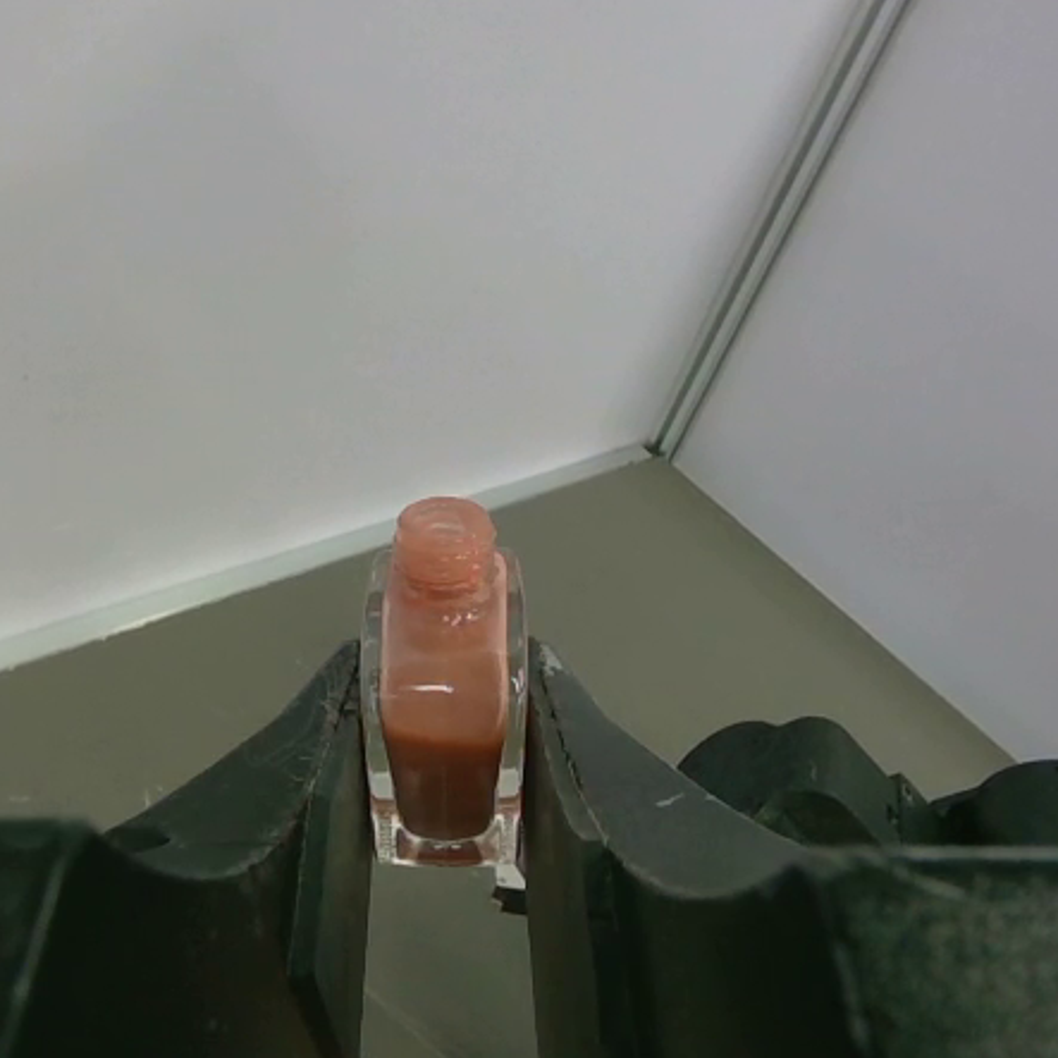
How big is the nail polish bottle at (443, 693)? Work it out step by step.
Real size ≈ 4.9 cm
Opposite edges: (443, 497), (443, 863)
Size in the image = 863 − 497 = 366 px
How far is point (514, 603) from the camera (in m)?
0.121
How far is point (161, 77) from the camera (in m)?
0.447
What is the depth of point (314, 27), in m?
0.477
